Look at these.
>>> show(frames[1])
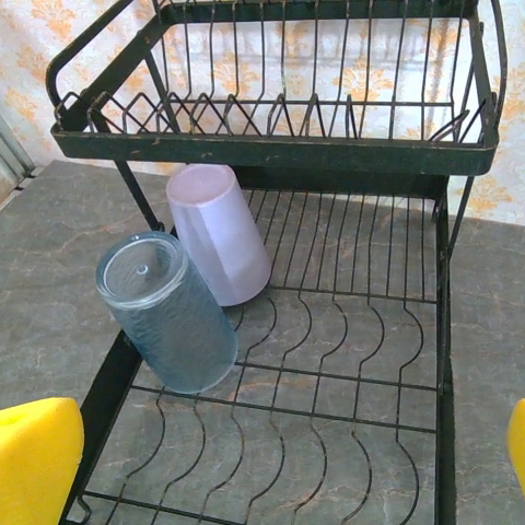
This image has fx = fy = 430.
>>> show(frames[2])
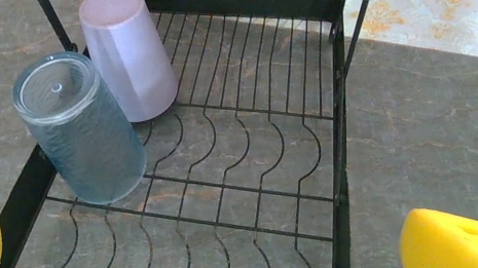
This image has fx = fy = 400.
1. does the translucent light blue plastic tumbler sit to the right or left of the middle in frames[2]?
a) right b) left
b) left
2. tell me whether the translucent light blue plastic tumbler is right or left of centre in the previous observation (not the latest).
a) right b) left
b) left
